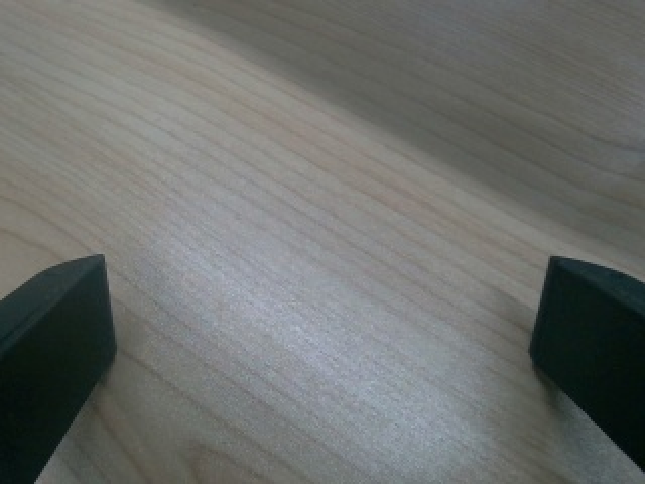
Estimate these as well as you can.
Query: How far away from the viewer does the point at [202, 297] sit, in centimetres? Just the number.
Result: 13
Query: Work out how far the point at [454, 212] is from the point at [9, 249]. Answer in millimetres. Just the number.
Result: 146
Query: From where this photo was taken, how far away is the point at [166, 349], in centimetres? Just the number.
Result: 12
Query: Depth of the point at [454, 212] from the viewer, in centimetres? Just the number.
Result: 15
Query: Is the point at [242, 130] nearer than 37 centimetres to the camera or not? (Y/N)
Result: Y
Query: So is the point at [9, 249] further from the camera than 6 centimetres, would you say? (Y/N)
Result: Y
